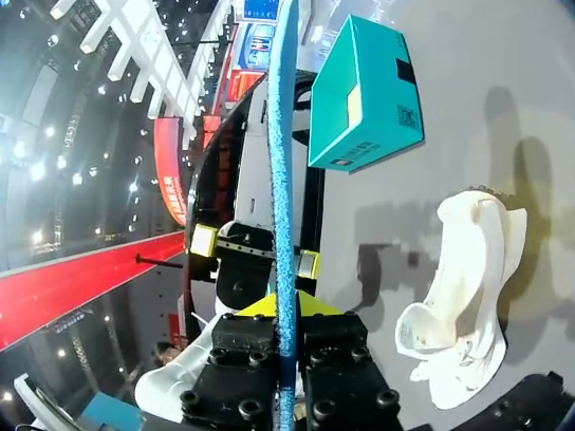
the shoe at pixel 464,297 distance from the teal box at pixel 364,86 = 35.0cm.
depth diff the teal box at pixel 364,86 - the insole at pixel 283,157 = 24.8cm.
lens-to-spot at 365,181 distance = 59.9cm.
